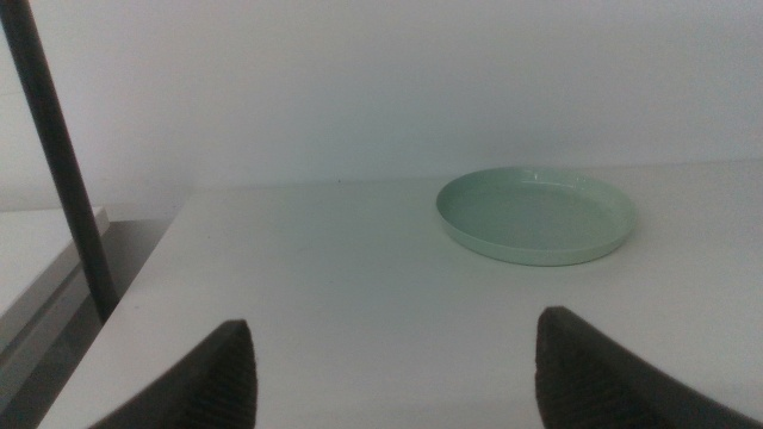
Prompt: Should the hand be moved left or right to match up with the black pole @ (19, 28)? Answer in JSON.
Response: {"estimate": "left"}

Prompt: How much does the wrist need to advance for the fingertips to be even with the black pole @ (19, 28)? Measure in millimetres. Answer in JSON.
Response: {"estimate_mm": 268}

